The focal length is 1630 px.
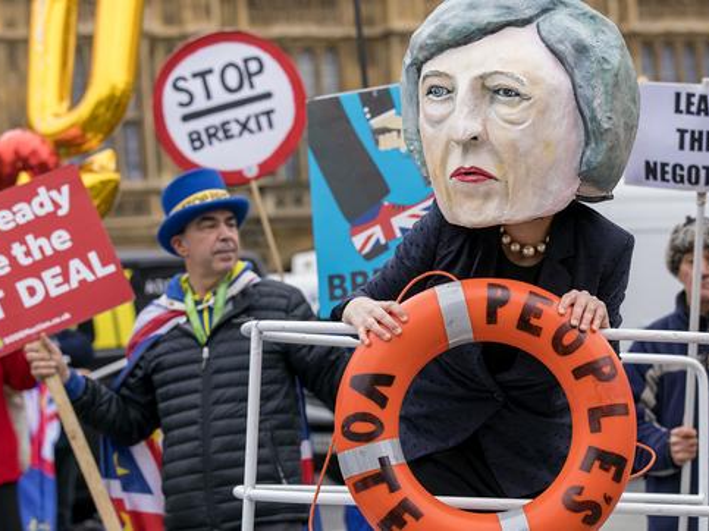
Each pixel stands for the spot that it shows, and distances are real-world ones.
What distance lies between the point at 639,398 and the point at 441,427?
193 cm

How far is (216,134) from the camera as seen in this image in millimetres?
6658

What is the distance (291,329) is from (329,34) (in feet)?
79.9

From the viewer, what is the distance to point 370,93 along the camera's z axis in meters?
5.43

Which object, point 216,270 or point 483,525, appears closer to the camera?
point 483,525

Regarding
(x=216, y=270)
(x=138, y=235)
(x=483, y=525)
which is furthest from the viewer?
(x=138, y=235)

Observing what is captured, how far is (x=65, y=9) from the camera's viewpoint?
683 cm

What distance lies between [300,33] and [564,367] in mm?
24400

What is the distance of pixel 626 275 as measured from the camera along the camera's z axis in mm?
3161

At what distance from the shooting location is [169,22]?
26.6m

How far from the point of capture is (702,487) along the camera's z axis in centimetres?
316

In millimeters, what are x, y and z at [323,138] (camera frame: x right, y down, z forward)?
(-104, -427, 5472)

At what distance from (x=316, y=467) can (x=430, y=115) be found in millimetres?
5067

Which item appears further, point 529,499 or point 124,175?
point 124,175

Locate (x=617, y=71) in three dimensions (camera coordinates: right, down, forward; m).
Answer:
(0.47, -0.35, 2.94)

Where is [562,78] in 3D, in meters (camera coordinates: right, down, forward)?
(0.38, -0.34, 2.94)

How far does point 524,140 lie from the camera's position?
2932 mm

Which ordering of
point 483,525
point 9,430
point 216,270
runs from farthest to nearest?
point 9,430
point 216,270
point 483,525

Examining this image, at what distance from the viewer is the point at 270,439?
4388mm

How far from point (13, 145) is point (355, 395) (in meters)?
4.53

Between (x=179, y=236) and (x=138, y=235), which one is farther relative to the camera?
(x=138, y=235)

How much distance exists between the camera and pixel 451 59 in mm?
2998

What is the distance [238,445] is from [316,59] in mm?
23032
